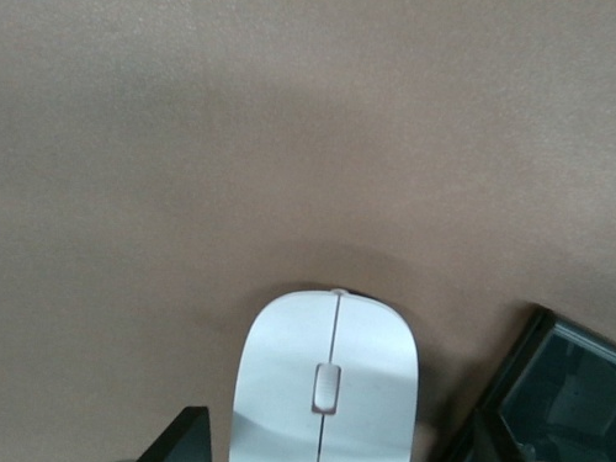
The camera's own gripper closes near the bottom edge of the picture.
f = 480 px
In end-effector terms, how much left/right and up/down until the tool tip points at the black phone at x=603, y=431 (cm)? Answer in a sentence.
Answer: Aligning the claw with the black phone at x=603, y=431 in the tool frame takes 8.3 cm right and 1.0 cm up.
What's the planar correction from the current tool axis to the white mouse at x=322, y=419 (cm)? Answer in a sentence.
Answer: The planar move that aligns the end effector with the white mouse at x=322, y=419 is 0.4 cm left and 1.9 cm up.
